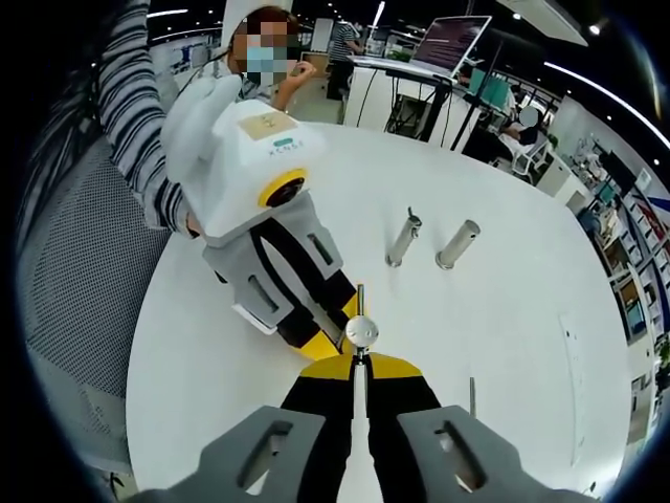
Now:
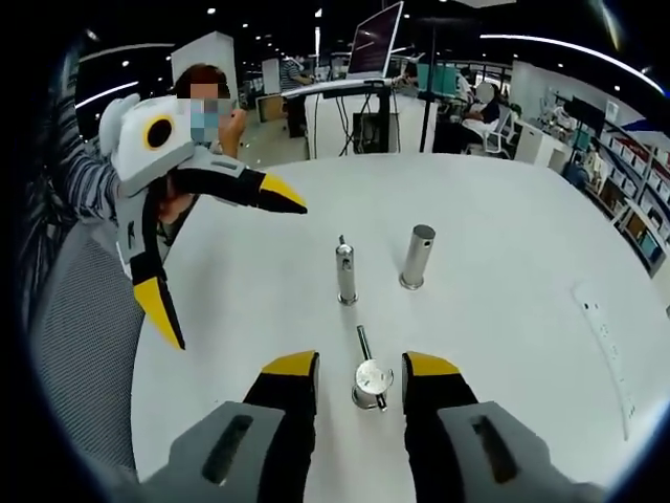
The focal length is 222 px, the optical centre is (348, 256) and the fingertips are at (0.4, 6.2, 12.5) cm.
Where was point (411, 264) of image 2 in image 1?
[452, 248]
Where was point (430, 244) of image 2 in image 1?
[474, 237]
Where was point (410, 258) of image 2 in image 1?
[454, 243]
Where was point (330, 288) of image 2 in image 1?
[377, 245]
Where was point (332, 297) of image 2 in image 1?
[379, 254]
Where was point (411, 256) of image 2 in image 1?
[455, 241]
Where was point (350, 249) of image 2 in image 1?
[419, 221]
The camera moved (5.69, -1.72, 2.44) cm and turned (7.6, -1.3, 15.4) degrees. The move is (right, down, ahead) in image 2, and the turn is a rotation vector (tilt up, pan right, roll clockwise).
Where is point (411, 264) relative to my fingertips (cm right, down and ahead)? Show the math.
Match in image 1: (452, 248)
Lens distortion: too large to triangulate
Estimated depth ≈ 19.4 cm
Right of the camera ≈ 5.7 cm
Down from the camera ≈ 0.8 cm
From the fingertips = (right, down, depth) - fingertips = (5.7, 0.8, 19.4) - (0.4, 6.2, 12.5) = (5.3, -5.4, 6.9) cm
Would the fingertips close on that exact spot? no
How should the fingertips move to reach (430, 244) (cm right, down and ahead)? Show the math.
Match in image 1: (474, 237)
Lens distortion: too large to triangulate
Estimated depth ≈ 17.2 cm
Right of the camera ≈ 6.7 cm
Down from the camera ≈ -1.0 cm
From the fingertips = (right, down, depth) - fingertips = (6.7, -1.0, 17.2) - (0.4, 6.2, 12.5) = (6.3, -7.2, 4.7) cm
Would the fingertips close on that exact spot? no
